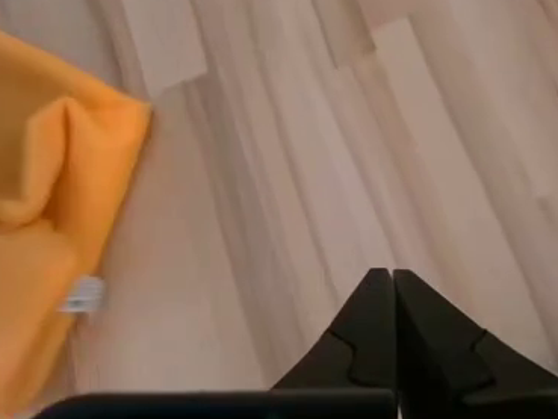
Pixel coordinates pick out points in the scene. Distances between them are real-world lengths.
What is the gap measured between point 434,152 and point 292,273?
10.1 cm

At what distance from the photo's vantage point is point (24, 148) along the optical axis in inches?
11.77

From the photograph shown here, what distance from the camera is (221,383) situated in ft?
0.898

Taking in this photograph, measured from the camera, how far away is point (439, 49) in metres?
0.262

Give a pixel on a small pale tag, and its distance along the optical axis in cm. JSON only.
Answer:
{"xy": [85, 292], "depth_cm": 30.0}

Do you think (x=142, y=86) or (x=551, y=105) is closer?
(x=551, y=105)

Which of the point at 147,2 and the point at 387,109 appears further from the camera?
the point at 147,2

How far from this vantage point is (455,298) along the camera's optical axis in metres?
0.241

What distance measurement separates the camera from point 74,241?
11.68 inches

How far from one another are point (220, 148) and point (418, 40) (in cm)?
13.0

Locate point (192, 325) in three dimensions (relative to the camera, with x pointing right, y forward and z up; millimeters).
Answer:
(-47, 284, -65)

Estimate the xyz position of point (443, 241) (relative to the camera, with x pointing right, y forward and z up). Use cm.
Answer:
(8.6, 24.7, -1.7)

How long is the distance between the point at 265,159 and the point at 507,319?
15.6 cm

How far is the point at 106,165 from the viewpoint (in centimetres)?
30.1

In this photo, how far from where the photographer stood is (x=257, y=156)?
0.940 ft

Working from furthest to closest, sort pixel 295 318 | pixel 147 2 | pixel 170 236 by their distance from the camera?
1. pixel 147 2
2. pixel 170 236
3. pixel 295 318

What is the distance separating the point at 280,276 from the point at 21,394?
0.529ft

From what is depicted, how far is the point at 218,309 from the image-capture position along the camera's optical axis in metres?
0.281
